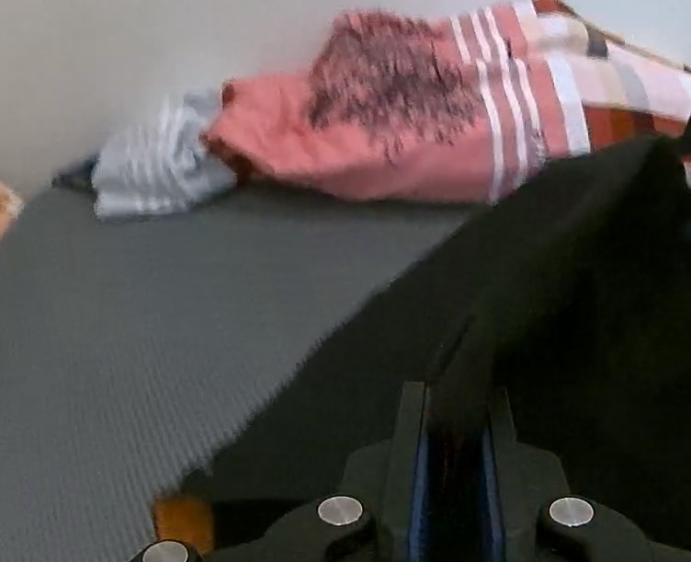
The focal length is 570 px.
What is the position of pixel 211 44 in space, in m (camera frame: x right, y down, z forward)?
(-0.157, -0.256, 0.581)

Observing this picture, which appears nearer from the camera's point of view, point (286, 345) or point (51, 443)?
point (51, 443)

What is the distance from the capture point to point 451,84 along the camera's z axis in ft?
1.646

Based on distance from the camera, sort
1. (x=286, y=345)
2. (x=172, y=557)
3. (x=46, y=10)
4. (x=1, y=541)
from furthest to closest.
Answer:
1. (x=46, y=10)
2. (x=286, y=345)
3. (x=1, y=541)
4. (x=172, y=557)

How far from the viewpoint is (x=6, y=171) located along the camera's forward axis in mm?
628

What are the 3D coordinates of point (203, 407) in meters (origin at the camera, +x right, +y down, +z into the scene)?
(-0.086, 0.075, 0.326)

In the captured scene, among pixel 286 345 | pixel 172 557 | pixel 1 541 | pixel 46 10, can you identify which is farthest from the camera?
pixel 46 10

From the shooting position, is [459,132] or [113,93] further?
[113,93]

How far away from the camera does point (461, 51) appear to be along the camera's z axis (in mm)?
557

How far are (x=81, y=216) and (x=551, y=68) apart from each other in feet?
1.591

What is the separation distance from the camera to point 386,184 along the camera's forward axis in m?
0.501

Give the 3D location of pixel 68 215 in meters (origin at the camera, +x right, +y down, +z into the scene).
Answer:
(-0.283, -0.061, 0.523)

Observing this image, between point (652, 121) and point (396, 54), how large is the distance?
0.270 meters

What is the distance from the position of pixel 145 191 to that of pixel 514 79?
368mm

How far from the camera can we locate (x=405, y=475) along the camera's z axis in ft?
0.288

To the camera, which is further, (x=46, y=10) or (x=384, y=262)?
(x=46, y=10)

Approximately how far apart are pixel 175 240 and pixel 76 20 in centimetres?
30.9

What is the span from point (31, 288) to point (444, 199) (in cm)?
37.5

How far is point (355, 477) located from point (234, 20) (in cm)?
58.5

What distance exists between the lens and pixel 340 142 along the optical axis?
1.643 feet

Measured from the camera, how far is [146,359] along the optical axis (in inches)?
14.14

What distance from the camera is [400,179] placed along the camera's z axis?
495 mm

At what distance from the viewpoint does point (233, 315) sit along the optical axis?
399mm
